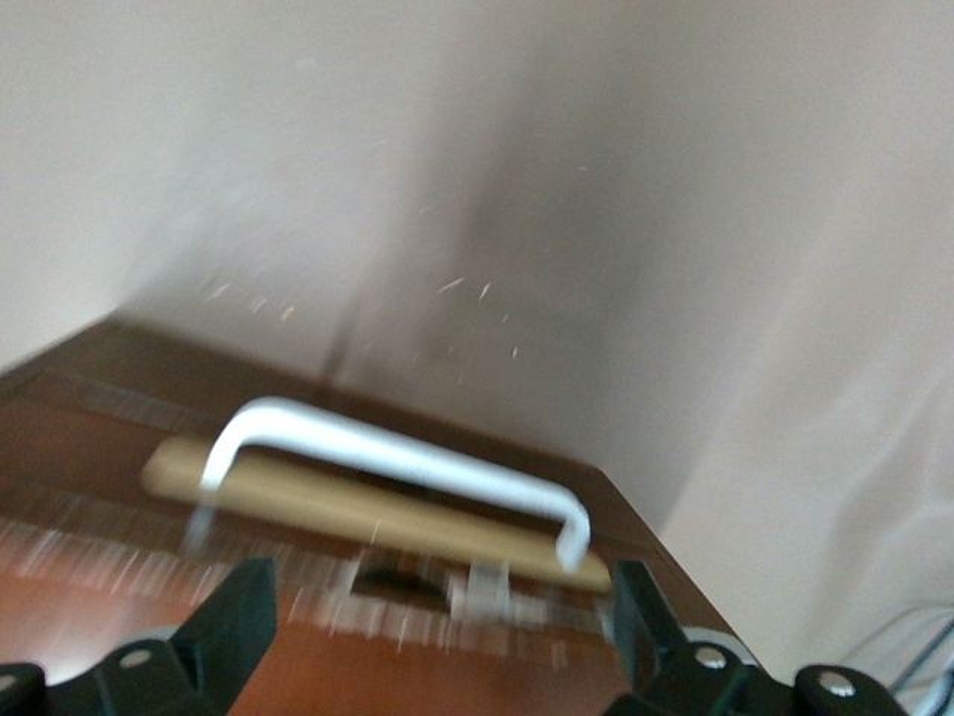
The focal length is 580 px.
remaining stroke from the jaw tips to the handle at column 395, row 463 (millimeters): 78
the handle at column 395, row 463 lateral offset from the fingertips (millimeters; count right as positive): -26
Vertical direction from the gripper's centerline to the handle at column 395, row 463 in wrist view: up
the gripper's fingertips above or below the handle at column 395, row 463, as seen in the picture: below
